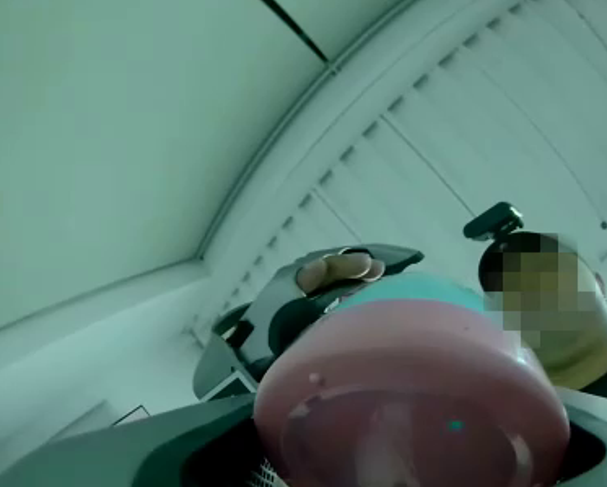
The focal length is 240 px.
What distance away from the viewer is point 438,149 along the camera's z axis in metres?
1.404

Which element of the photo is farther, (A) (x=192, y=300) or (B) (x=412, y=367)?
(A) (x=192, y=300)

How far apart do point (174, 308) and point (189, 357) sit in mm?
744

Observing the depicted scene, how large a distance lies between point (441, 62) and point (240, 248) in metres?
2.003

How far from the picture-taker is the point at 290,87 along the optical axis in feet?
4.445

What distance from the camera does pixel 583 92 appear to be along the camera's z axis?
80.3 cm

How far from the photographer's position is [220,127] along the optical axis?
131.7 cm

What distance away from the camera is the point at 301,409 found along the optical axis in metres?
0.062

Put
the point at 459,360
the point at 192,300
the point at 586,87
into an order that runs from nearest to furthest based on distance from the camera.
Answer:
the point at 459,360, the point at 586,87, the point at 192,300

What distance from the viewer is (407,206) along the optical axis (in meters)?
1.563

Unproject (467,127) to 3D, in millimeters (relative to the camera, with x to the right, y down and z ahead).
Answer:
(991, -794, 1282)

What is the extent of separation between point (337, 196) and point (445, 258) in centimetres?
89.9

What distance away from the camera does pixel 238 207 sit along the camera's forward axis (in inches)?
73.64

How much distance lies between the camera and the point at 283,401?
0.064 meters

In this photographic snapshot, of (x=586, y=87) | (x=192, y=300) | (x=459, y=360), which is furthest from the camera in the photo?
(x=192, y=300)

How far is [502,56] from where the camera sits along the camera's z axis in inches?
42.53

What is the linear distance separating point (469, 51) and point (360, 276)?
195.7cm

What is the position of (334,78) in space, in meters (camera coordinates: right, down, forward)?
(0.125, -1.003, 1.393)

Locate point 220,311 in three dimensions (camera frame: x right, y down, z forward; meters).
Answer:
(-0.905, 0.702, 2.678)

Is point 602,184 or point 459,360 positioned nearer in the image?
point 459,360

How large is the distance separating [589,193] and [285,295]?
197.6cm

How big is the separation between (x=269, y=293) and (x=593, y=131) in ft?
6.846

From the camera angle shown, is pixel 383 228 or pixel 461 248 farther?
pixel 383 228
